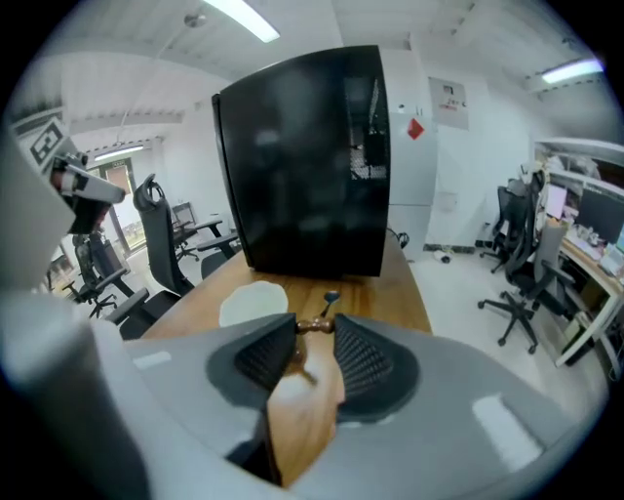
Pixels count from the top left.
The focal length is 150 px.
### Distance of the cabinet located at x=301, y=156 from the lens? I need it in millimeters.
244 mm

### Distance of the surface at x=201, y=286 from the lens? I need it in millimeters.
368 mm

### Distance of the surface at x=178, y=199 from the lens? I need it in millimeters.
3023 mm

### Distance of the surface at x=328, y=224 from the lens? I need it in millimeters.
294 mm

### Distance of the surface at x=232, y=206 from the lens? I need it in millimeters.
337 mm

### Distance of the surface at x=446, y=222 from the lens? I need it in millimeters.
1424 mm

